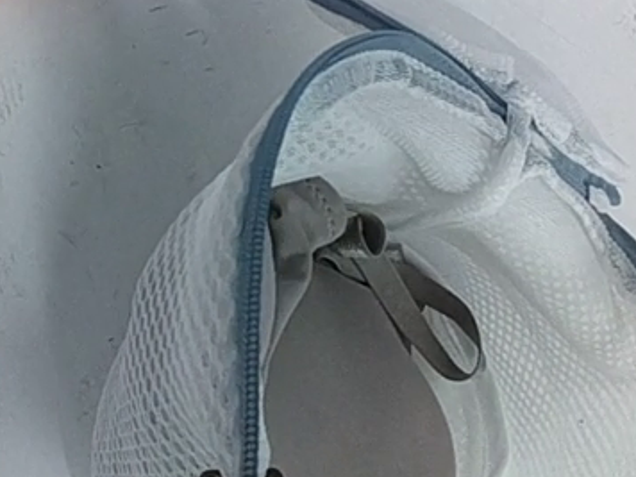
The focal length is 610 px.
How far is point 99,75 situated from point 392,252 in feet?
0.428

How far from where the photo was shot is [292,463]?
0.651 ft

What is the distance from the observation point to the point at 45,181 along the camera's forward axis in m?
0.206

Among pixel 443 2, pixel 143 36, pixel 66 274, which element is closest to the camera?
pixel 66 274

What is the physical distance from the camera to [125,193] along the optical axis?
21.8 cm

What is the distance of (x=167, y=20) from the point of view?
0.238 meters

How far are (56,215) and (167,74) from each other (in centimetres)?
7.3

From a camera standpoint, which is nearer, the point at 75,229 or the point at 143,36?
the point at 75,229

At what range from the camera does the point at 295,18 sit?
0.859 ft

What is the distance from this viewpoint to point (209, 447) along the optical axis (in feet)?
0.285

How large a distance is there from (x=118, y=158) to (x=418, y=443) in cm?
15.3

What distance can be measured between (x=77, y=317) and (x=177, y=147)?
7.5 cm

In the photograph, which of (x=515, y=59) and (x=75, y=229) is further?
(x=515, y=59)

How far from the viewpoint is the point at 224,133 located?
0.781ft

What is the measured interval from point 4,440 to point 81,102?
0.129 meters

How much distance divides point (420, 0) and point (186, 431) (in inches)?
10.24

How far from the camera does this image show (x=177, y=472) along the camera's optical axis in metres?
0.093

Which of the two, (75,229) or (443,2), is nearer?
(75,229)

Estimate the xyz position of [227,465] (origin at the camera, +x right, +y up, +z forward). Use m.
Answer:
(-0.012, -0.032, 0.083)

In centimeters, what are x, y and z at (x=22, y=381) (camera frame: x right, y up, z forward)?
(-10.1, -5.2, 19.1)

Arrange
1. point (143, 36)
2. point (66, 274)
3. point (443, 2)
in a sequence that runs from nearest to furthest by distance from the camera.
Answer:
point (66, 274)
point (143, 36)
point (443, 2)

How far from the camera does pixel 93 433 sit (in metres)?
0.197

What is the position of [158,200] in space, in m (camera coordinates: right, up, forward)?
(-0.060, 0.014, 0.222)
